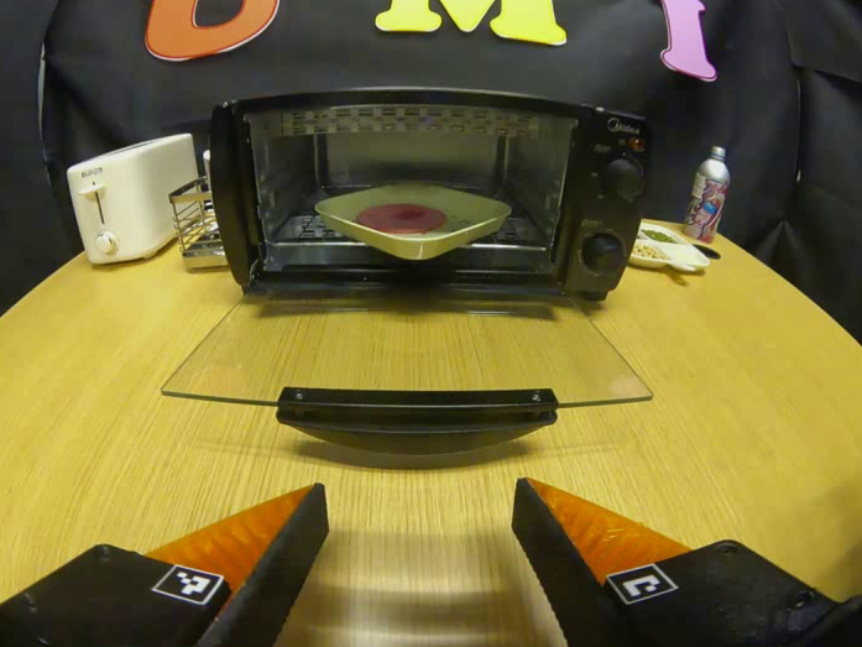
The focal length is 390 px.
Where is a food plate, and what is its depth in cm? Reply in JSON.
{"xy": [405, 202], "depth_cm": 39.3}
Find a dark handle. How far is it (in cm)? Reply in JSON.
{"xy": [360, 418], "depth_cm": 18.9}
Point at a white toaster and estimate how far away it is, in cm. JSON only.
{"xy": [124, 183], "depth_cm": 35.0}
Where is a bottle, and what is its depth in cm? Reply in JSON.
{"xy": [711, 179], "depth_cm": 49.7}
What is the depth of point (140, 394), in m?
0.244
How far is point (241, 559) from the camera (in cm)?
8.4
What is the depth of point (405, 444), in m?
0.193
